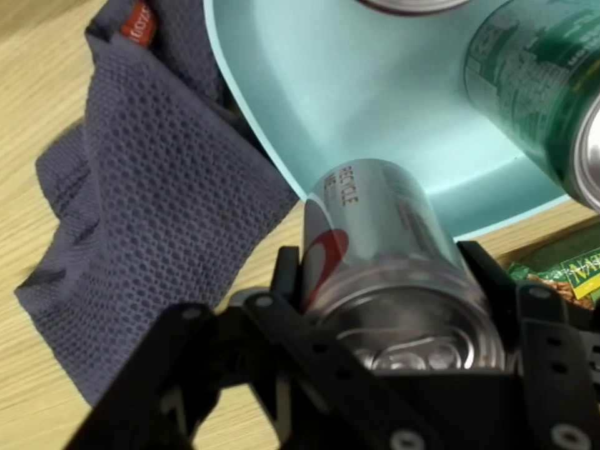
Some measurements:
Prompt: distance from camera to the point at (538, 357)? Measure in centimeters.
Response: 8.8 centimeters

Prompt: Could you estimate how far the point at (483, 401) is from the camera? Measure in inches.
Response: 3.4 inches

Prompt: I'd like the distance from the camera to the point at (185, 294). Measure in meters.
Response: 0.229 meters

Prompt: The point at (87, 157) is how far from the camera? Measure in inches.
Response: 8.5 inches

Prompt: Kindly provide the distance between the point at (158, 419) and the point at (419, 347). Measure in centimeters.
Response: 7.2 centimeters

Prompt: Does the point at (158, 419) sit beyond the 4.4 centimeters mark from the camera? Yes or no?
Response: yes

